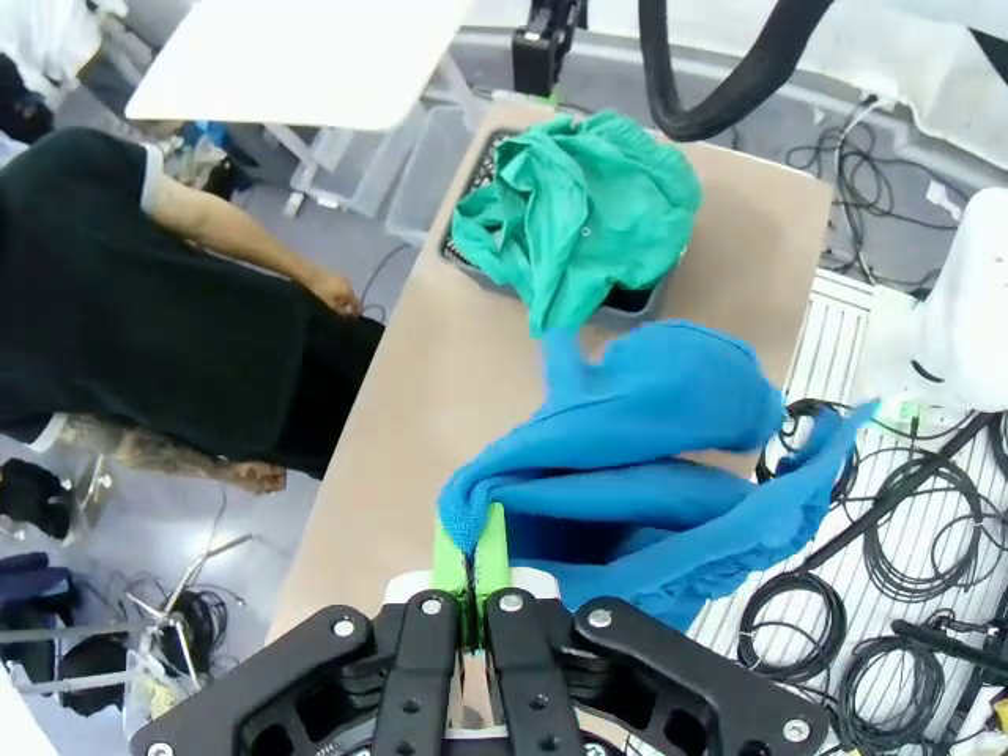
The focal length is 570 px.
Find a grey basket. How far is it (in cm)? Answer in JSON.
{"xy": [624, 307], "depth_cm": 67.4}
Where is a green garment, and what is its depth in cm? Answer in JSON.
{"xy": [586, 211], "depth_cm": 58.9}
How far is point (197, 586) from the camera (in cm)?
199.9
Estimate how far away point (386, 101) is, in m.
1.03
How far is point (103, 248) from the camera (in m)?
0.60
